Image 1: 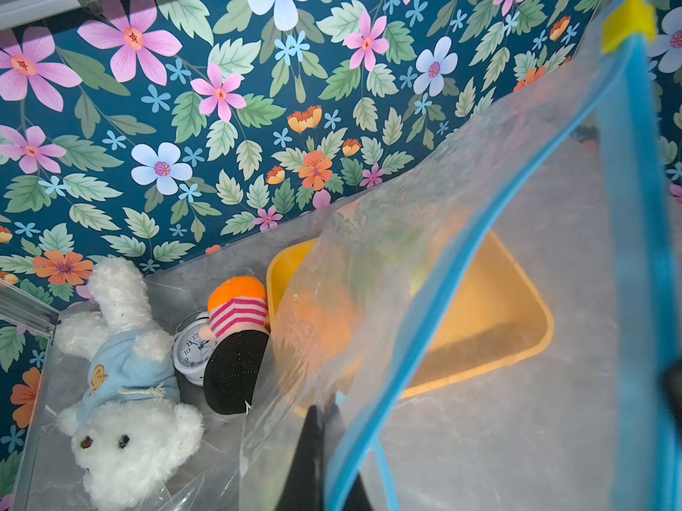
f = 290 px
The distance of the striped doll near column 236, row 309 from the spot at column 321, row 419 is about 335 millimeters.
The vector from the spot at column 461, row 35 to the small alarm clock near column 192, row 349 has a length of 650 millimeters.
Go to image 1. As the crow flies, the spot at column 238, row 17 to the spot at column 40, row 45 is 221 millimeters.
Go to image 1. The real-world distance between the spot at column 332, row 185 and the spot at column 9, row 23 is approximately 464 millimeters.
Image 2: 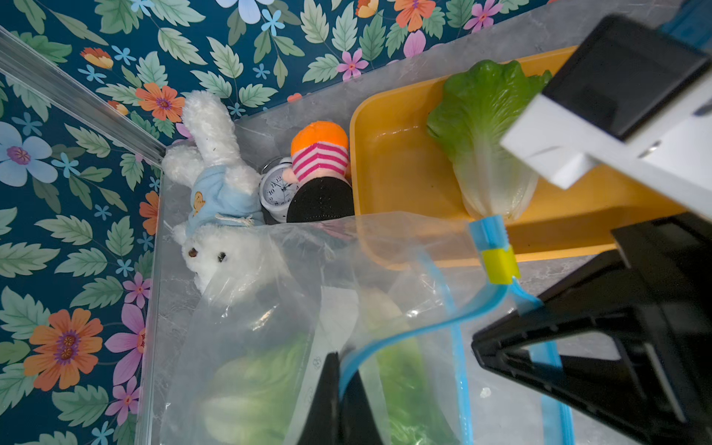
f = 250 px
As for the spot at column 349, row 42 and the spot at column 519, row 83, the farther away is the spot at column 349, row 42.
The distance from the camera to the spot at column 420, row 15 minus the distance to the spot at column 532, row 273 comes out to 106 millimeters.
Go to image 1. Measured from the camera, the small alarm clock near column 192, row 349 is 422 millimeters away.
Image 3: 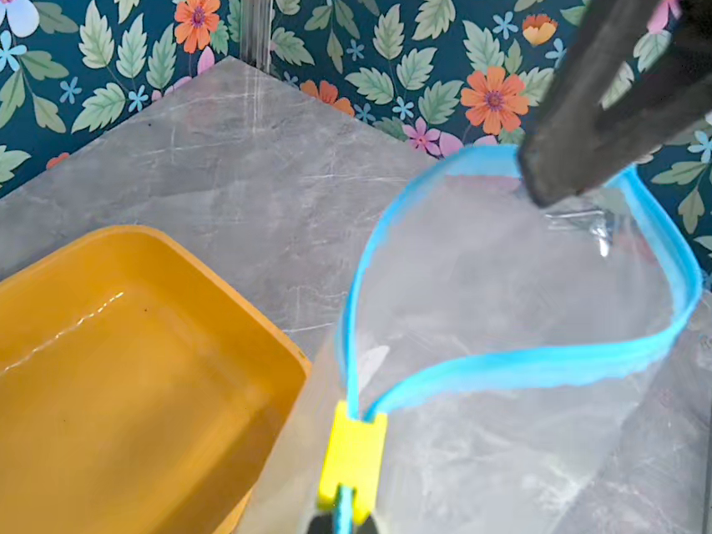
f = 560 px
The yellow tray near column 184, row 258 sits 466 millimeters from the camera.
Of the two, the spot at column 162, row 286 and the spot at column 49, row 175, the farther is the spot at column 49, row 175.
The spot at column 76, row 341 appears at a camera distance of 480 millimeters.
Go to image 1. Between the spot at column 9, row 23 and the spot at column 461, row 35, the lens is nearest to the spot at column 9, row 23.
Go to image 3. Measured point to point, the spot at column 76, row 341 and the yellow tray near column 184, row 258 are 116 millimeters apart.
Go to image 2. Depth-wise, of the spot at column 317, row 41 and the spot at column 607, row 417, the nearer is the spot at column 607, row 417.
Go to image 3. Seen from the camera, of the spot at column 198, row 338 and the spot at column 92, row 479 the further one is the spot at column 198, row 338.
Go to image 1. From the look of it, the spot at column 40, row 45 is 305 millimeters from the camera.
